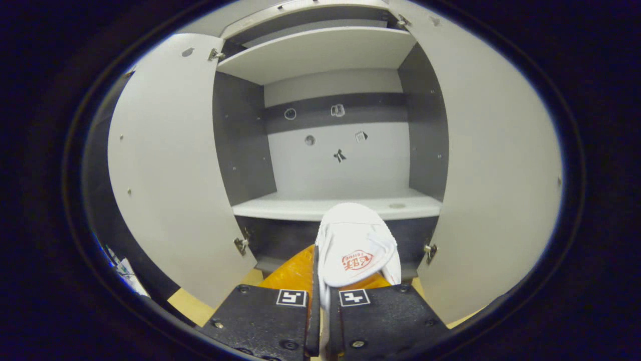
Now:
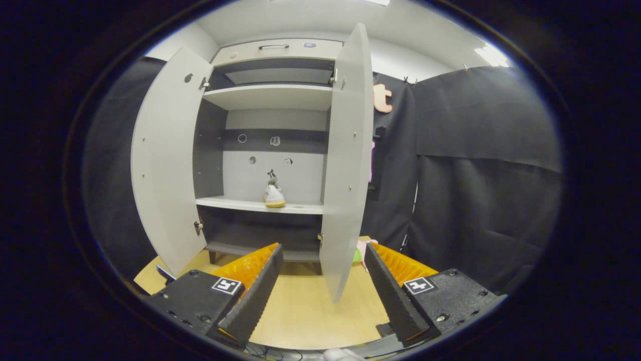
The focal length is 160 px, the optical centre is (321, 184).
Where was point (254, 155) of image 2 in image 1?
[311, 134]
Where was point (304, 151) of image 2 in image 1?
[381, 119]
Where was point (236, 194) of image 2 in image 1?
[294, 190]
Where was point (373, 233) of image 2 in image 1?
hidden
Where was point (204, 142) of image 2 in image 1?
[236, 126]
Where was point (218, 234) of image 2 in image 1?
[272, 248]
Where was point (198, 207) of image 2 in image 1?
[238, 219]
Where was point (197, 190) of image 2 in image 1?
[232, 193]
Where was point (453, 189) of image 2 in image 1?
out of view
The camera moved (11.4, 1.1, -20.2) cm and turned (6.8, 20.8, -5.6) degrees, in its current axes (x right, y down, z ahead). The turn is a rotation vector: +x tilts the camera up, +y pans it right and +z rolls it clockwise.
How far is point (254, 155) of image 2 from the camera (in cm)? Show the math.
Match in image 1: (311, 134)
Lens distortion: too large to triangulate
Depth ≈ 70.0 cm
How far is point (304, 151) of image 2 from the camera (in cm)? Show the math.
Match in image 1: (381, 119)
Lens distortion: too large to triangulate
Depth ≈ 72.8 cm
